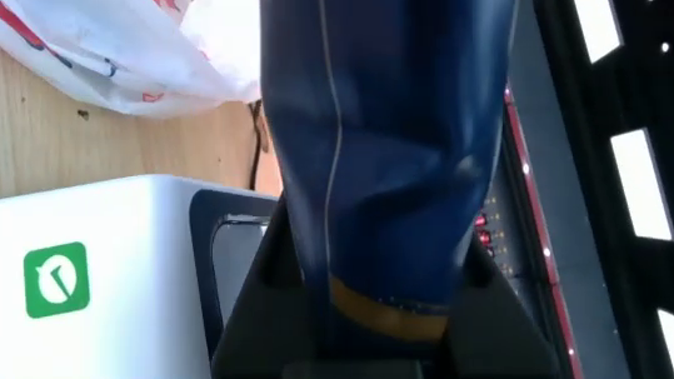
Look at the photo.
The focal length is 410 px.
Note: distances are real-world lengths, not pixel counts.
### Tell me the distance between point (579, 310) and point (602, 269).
~31.3 centimetres

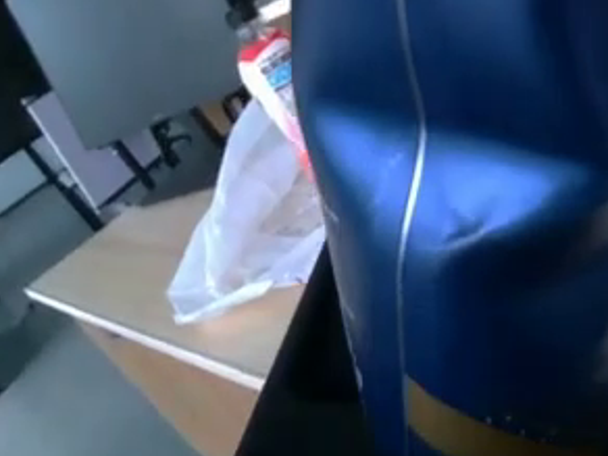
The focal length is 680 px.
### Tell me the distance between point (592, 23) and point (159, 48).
~111.2 centimetres

